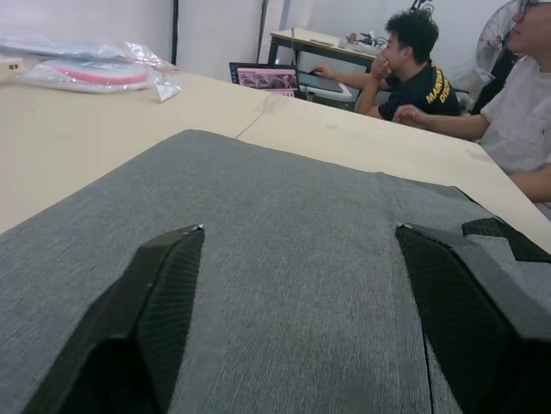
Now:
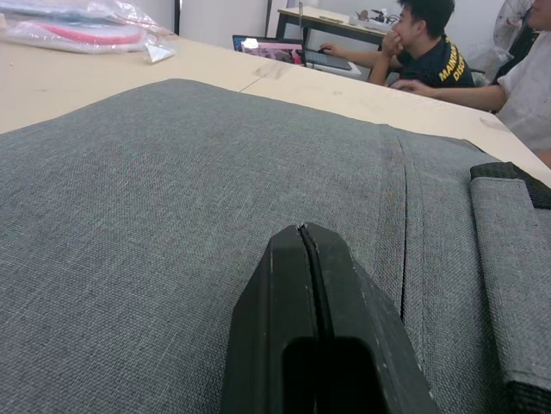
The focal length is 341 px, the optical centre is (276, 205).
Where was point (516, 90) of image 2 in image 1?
[497, 114]
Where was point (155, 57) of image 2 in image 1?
[163, 96]
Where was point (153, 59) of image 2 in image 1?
[162, 98]
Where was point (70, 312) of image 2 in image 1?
hidden
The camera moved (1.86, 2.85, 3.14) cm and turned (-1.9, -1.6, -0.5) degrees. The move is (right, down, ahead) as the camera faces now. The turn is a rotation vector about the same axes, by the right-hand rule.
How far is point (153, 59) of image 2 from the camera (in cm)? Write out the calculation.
Match in image 1: (162, 98)
Lens distortion: small
With the camera's turn undone = (162, 98) rotated by (1.9, 1.6, 0.5) degrees = (172, 86)
Parallax in y = 86 - 59 = 27 px
Pixels from centre = 86 - 205 = -119 px
Depth = (focal length * move down - pixels from centre * move ahead) / parallax = (341 * 2.85 - (-119) * 3.14) / 27 = (971.85 - (-373.66)) / 27 = 1345.51 / 27 = 49.8 cm
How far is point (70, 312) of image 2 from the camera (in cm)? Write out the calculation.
Match in image 1: hidden, so can't triangulate
Estimated depth ~ 8.5 cm
